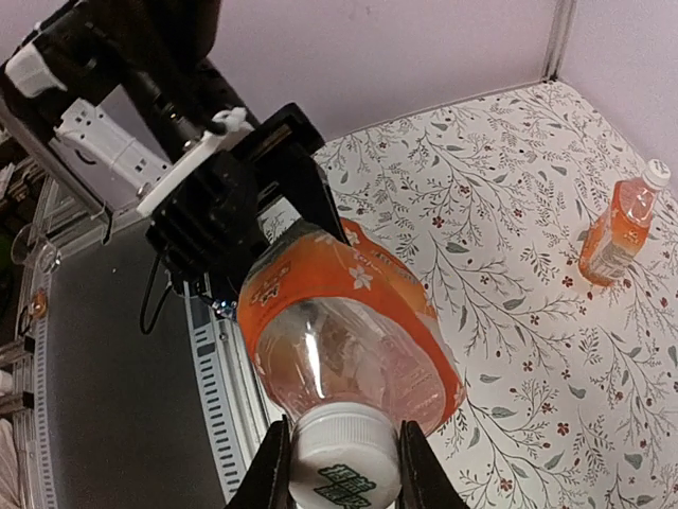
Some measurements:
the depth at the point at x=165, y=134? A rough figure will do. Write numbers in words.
one hundred eighty-eight millimetres
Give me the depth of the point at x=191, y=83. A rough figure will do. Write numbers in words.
one hundred seventy millimetres
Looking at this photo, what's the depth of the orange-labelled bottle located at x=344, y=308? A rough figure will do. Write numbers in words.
one hundred twenty millimetres
